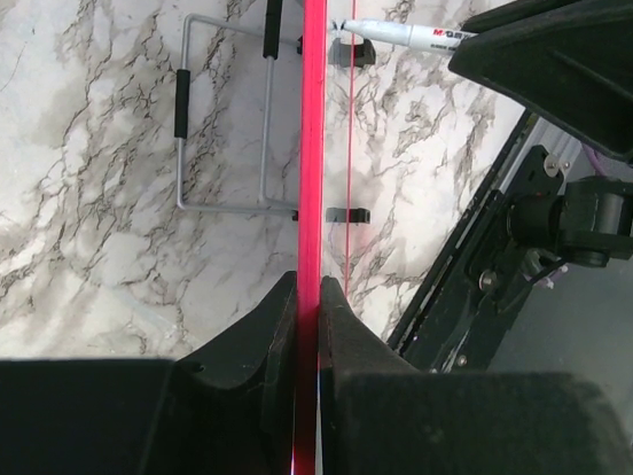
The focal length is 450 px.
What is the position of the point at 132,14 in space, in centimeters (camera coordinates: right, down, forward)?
(-13.8, -16.7, 33.5)

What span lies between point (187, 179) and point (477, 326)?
36.9 centimetres

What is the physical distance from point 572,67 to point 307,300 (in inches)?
5.29

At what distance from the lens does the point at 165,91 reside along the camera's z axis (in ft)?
1.146

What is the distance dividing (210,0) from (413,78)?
0.215m

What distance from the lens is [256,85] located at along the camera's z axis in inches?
15.10

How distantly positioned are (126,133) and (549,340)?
22.28 inches

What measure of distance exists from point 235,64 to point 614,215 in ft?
1.202

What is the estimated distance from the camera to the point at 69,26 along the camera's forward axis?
31.6 centimetres

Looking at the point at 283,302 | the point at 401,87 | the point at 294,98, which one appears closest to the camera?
the point at 283,302

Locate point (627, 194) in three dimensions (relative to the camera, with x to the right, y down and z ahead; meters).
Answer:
(0.288, -0.040, 0.404)

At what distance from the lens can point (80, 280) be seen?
12.98 inches

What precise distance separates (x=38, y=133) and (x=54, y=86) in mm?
35

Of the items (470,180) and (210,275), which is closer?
(210,275)

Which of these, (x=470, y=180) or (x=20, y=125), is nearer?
(x=20, y=125)

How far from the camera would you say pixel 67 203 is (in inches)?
12.70

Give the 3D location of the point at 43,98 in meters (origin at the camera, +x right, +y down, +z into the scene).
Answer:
(-0.190, -0.097, 0.311)

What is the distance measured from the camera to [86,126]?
12.79 inches

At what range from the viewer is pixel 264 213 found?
388 mm

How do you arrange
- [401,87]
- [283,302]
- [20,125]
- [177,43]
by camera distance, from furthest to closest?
[401,87] > [177,43] > [20,125] > [283,302]

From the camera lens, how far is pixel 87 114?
0.325m

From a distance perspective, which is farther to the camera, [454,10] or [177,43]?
[454,10]

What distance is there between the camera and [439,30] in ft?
0.591
